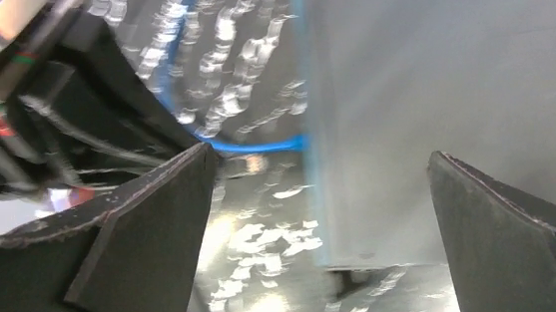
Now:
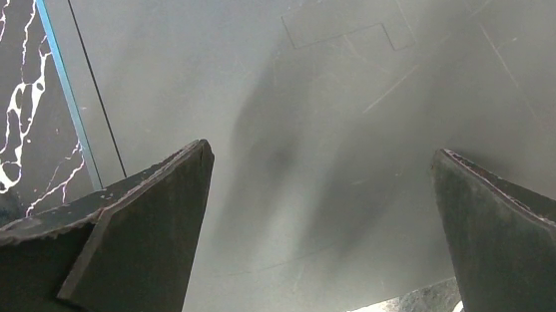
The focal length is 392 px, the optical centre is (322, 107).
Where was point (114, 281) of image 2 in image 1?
on the gripper
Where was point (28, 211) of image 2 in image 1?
[244, 133]
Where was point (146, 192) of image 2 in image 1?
on the gripper
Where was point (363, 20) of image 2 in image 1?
out of view
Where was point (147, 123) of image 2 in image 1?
[357, 77]
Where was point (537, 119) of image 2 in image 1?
out of view
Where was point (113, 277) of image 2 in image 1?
on the gripper
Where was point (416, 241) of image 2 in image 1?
out of view
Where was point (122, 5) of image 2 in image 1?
out of view
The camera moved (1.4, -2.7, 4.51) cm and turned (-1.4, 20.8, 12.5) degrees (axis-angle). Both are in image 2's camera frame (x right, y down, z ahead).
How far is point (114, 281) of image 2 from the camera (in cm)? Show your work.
Match in image 1: it moves with the camera, so can't triangulate
Estimated depth ≈ 8.2 cm
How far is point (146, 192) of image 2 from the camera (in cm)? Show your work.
Match in image 1: it moves with the camera, so can't triangulate
Estimated depth ≈ 9.7 cm
